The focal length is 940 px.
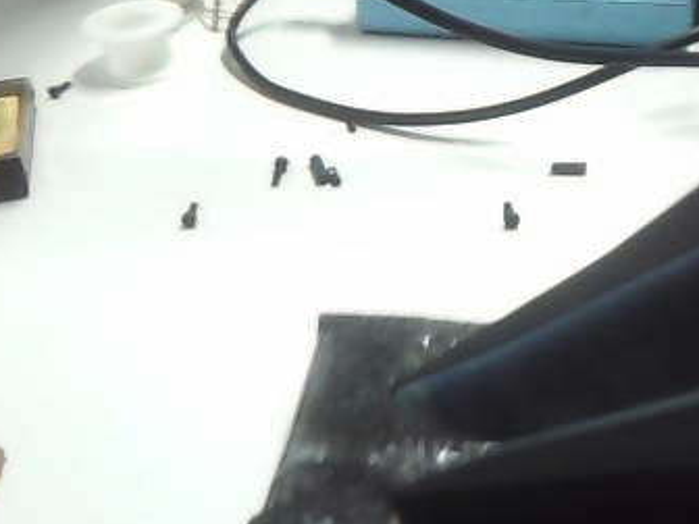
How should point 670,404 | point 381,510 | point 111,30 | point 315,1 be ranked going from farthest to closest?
point 315,1
point 111,30
point 381,510
point 670,404

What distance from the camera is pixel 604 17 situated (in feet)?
1.23

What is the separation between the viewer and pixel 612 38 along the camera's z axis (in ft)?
1.24

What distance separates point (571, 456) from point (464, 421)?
19 mm

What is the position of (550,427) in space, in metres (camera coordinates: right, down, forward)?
(0.027, 0.022, 0.127)

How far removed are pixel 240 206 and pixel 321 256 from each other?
0.04 meters

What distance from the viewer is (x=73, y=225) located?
31.1 centimetres

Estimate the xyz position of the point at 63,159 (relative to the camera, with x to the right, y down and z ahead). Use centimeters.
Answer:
(-10.7, -3.8, 35.2)

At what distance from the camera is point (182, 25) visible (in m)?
0.45

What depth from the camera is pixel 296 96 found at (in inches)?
14.36

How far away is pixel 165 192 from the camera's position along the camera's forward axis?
32.2cm

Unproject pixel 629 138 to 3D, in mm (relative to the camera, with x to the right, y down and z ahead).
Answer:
(93, -41, 321)

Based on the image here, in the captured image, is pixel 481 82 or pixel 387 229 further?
pixel 481 82

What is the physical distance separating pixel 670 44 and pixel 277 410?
0.670 ft

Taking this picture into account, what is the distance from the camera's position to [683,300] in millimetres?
120

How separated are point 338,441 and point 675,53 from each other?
20.5 cm

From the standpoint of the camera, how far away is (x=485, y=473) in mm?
116

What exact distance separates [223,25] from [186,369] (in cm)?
24.4

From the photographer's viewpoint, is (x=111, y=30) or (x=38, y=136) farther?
(x=111, y=30)

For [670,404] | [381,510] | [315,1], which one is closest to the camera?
[670,404]

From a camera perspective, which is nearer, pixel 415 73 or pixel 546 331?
pixel 546 331

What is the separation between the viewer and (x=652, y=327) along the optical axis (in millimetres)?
121

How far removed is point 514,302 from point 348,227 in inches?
2.47
